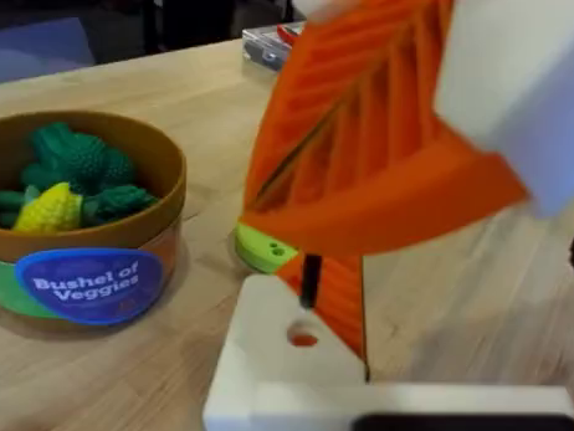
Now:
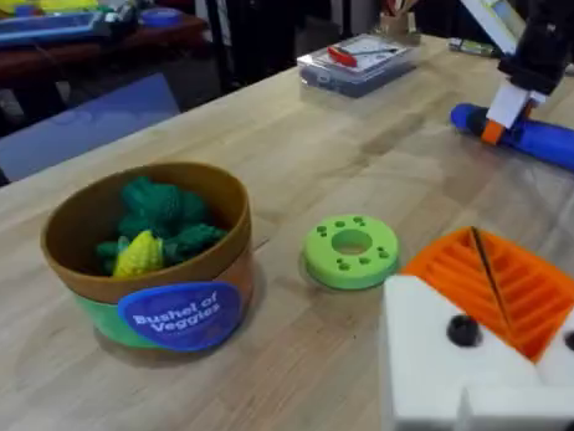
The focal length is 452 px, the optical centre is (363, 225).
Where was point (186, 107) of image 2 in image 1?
[107, 60]
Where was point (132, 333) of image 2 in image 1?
[28, 299]
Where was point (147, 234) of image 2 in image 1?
[63, 187]
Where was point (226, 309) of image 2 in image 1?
[145, 283]
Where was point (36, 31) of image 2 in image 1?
out of view
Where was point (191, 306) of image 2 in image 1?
[107, 274]
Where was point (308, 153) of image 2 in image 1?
[246, 130]
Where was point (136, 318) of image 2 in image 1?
[36, 282]
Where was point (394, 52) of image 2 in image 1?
hidden
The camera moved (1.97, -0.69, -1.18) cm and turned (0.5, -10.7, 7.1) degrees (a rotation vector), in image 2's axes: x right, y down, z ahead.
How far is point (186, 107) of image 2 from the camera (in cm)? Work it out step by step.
Match in image 1: (107, 60)
Lens distortion: small
Without the rotation = (107, 60) rotated by (-0.5, 10.7, -7.1) degrees = (193, 103)
Shift in x = 193 - 186 = 7 px, too small to triangulate
Depth ~ 262.7 cm
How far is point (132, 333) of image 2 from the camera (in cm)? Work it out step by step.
Match in image 1: (28, 299)
Lens distortion: small
Without the rotation = (28, 299) rotated by (-0.5, 10.7, -7.1) degrees = (154, 327)
Shift in x = 154 - 132 = 22 px
Pixels from centre = 154 - 363 = -209 px
Depth = (focal length * move right - pixels from centre * move ahead) / shift = (452 * 1.97 - (-209) * (-1.18)) / 22 = (890.44 - 246.62) / 22 = 643.82 / 22 = 29.3 cm
